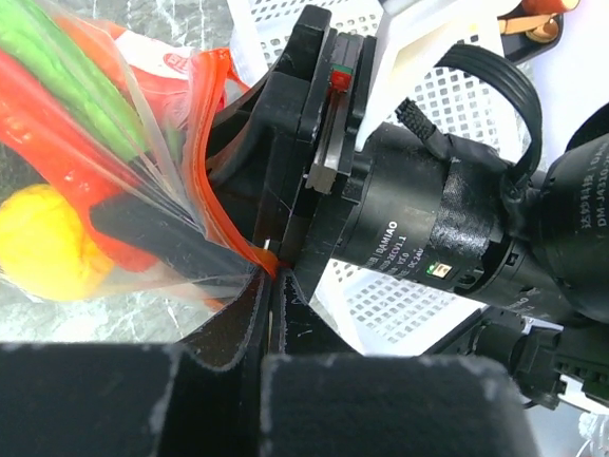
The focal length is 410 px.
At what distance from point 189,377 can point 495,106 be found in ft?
1.486

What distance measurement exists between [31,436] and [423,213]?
0.414 feet

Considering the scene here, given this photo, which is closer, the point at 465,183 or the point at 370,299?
the point at 465,183

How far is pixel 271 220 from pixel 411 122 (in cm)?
5.6

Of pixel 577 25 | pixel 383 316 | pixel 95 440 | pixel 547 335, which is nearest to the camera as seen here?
pixel 95 440

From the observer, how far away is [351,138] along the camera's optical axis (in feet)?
0.380

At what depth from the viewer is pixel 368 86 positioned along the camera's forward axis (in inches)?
4.76

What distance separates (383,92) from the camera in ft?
0.374

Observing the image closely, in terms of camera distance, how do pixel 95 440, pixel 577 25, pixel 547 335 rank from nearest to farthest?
pixel 95 440 → pixel 547 335 → pixel 577 25

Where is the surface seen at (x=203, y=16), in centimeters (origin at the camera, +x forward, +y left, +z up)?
(35.3, 8.8, 18.4)

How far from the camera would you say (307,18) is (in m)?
0.141

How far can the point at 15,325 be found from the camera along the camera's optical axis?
11.86 inches

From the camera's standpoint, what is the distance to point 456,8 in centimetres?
10.0

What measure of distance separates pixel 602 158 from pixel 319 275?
0.095 metres

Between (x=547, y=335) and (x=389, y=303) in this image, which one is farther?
(x=547, y=335)

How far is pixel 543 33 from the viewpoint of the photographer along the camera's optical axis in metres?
0.589

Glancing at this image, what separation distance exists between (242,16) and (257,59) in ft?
0.092

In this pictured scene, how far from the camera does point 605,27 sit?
22.37 inches

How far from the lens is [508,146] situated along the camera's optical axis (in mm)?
427

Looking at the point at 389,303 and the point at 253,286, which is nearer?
the point at 253,286

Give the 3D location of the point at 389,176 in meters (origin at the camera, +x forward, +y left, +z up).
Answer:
(0.137, -0.028, 0.017)

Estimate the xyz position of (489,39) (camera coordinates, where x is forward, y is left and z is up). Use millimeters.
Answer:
(398, -178, 182)

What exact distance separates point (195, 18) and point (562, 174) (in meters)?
0.323
